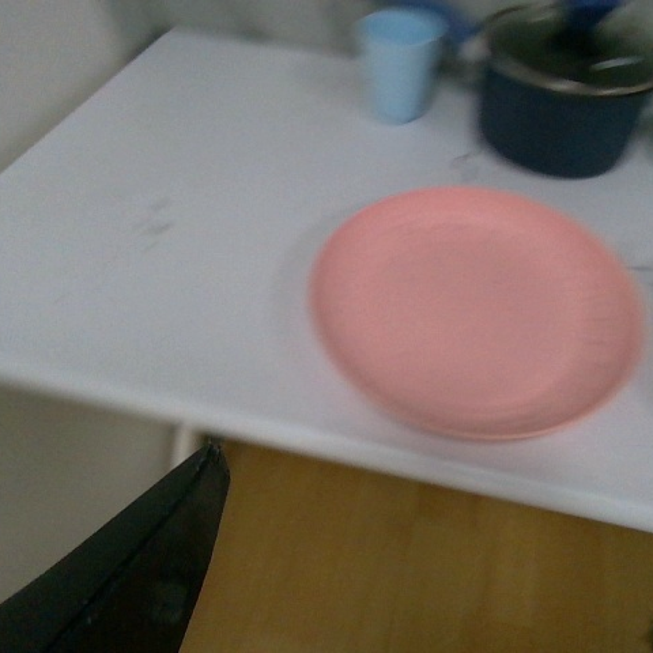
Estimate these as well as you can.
1. which way do i move the gripper sideways to get away from the pink plate near (471, 306)?
Options: left | right
left
2. i'm wondering: would 100 mm forward leave the fingertips short of the pink plate near (471, 306)?
Options: Yes | No
Yes
